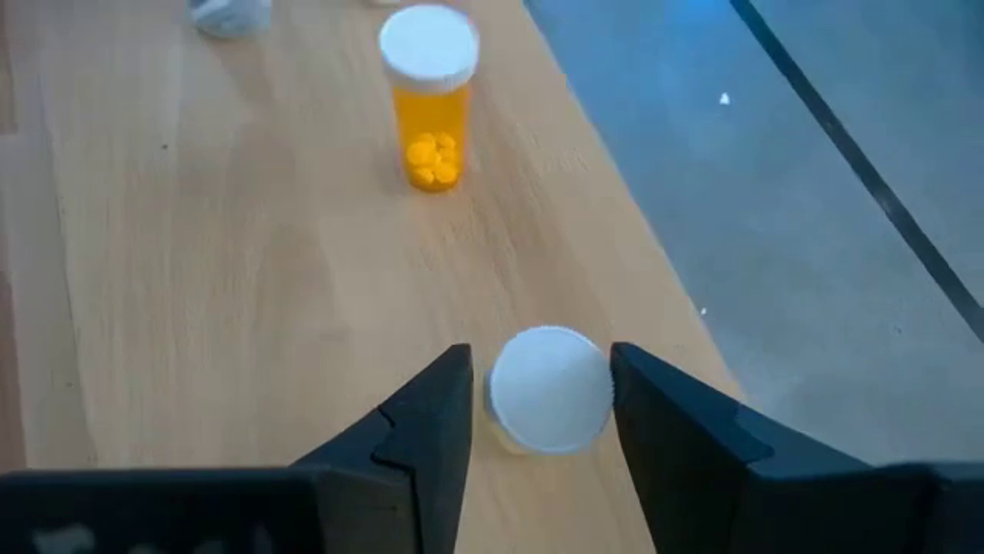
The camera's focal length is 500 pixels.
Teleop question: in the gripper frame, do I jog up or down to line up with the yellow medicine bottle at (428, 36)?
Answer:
up
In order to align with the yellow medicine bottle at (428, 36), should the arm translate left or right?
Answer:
left
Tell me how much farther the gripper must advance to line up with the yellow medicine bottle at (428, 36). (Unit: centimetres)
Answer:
5.3 cm
